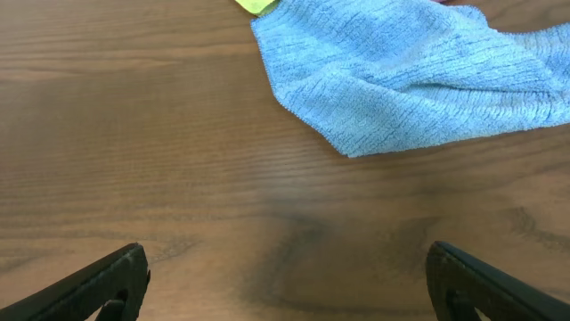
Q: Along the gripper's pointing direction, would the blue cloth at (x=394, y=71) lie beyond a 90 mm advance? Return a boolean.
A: True
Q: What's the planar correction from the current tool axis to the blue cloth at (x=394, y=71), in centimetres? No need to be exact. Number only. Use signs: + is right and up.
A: (+8, +4)
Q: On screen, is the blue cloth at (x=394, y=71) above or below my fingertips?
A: Above
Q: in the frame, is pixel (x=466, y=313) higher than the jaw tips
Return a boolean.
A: False
